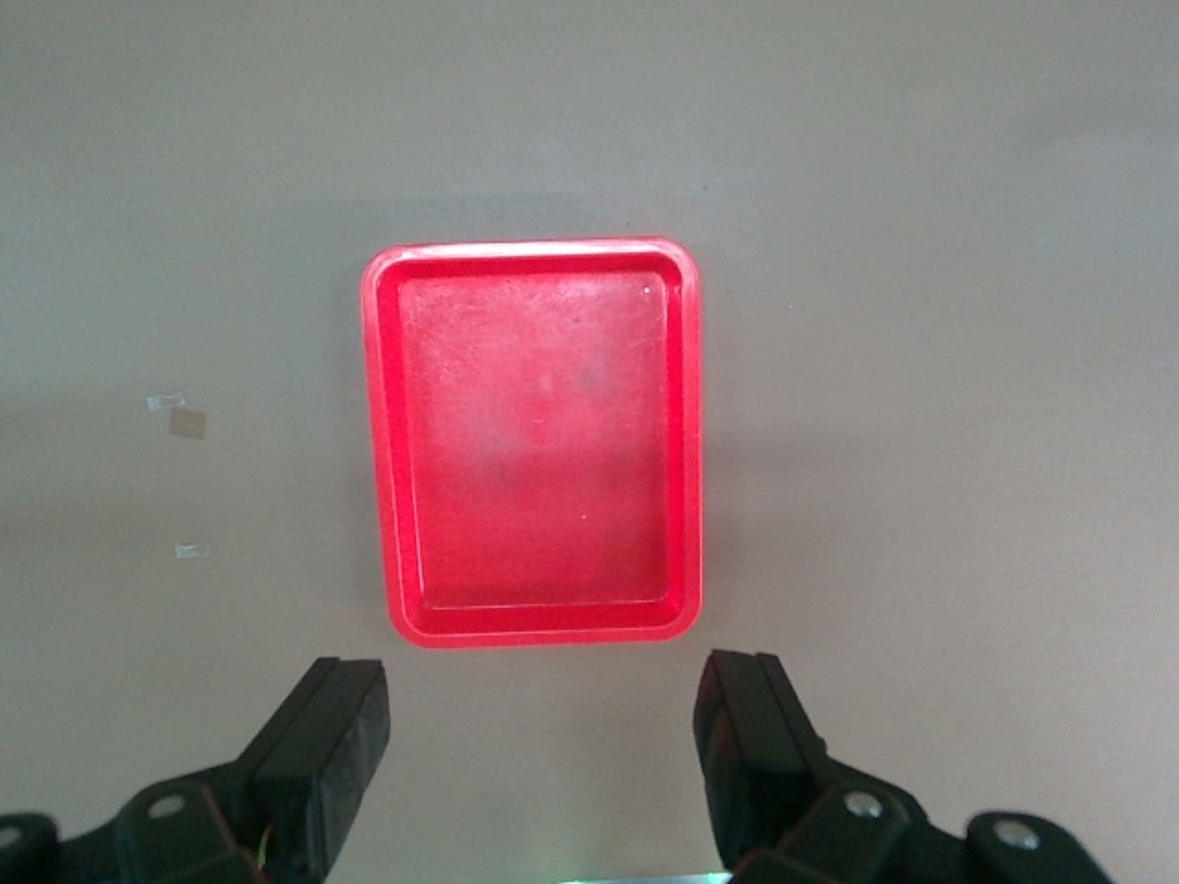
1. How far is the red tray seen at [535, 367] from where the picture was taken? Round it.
The range from the camera to the red tray seen at [535, 367] is 23 in.
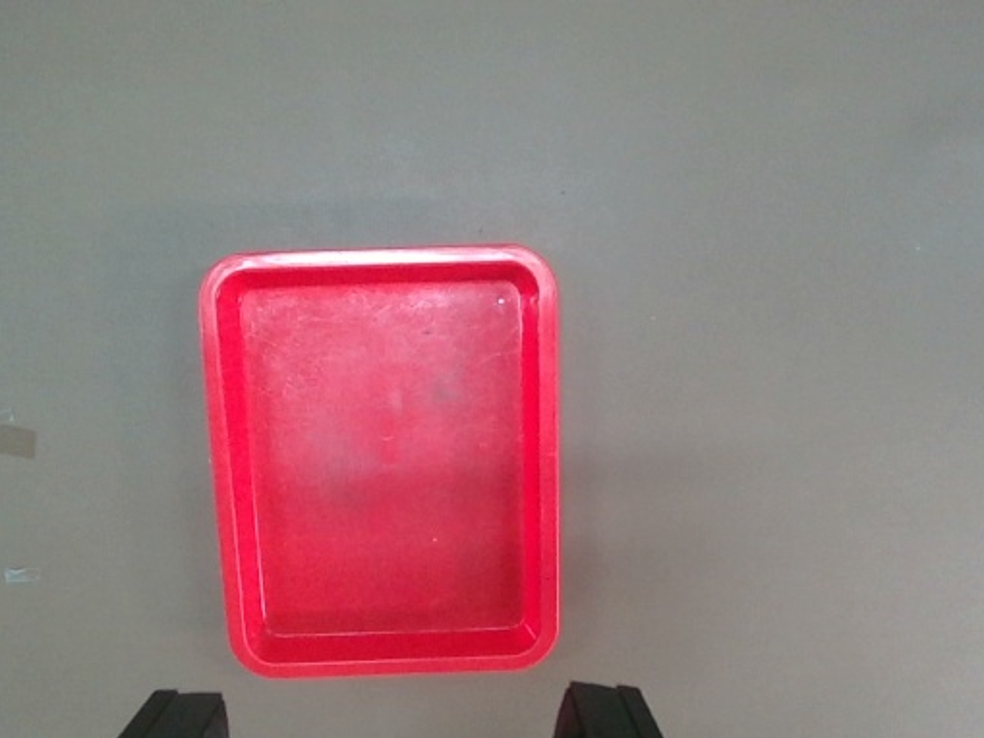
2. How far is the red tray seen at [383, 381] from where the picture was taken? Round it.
The range from the camera to the red tray seen at [383, 381] is 23 in.
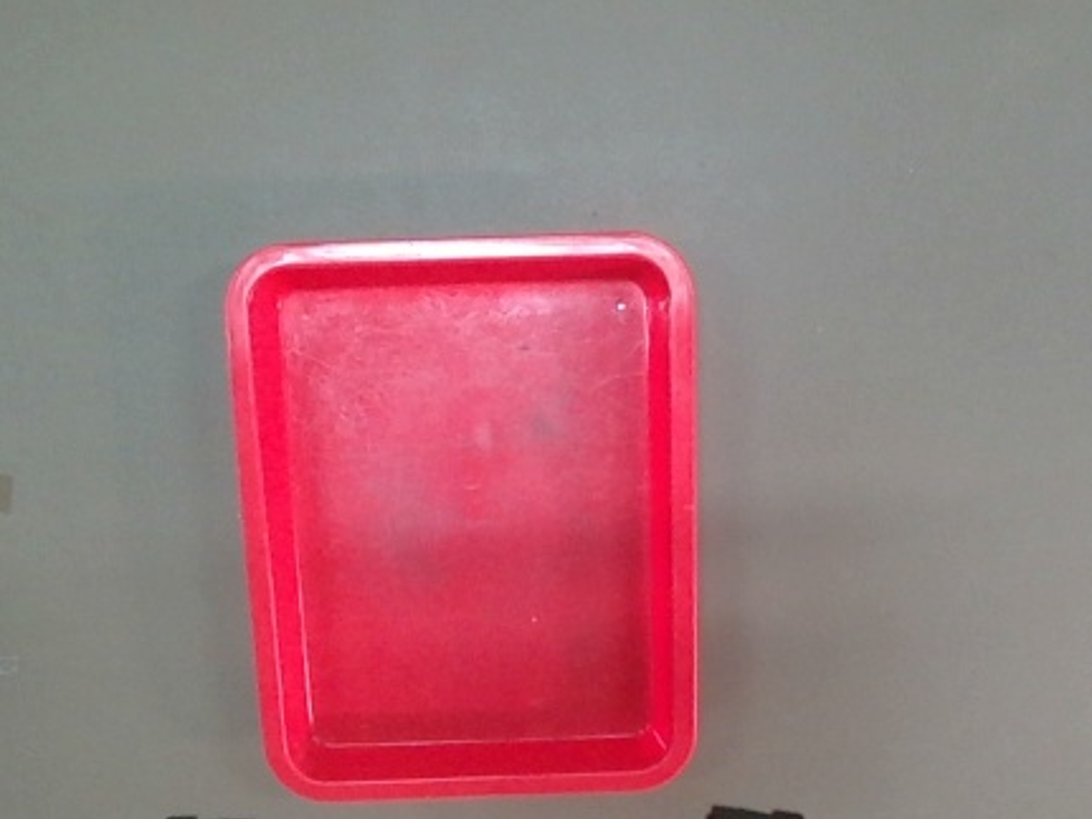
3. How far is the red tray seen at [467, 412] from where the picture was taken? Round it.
The range from the camera to the red tray seen at [467, 412] is 23 in.
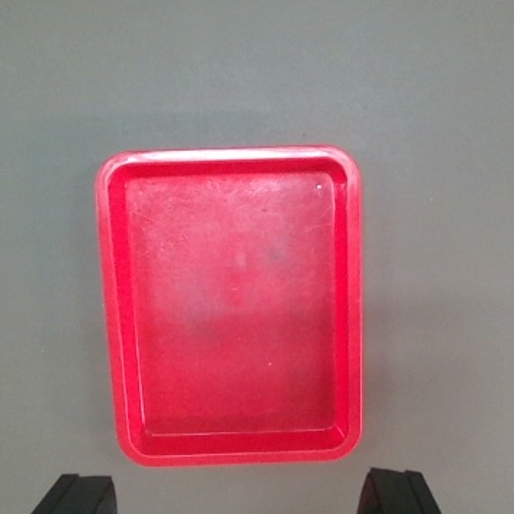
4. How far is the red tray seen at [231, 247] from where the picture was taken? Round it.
The range from the camera to the red tray seen at [231, 247] is 23 in.
